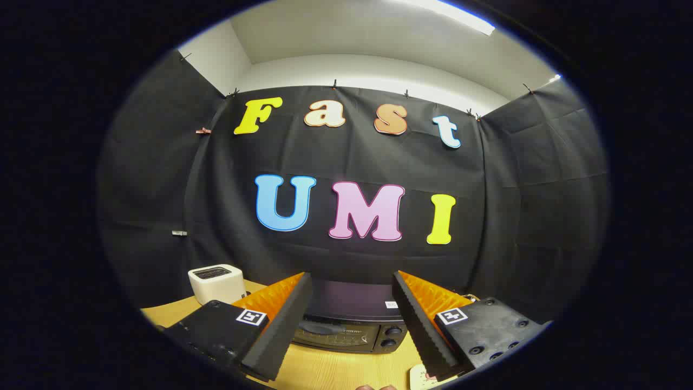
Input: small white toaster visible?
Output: Yep
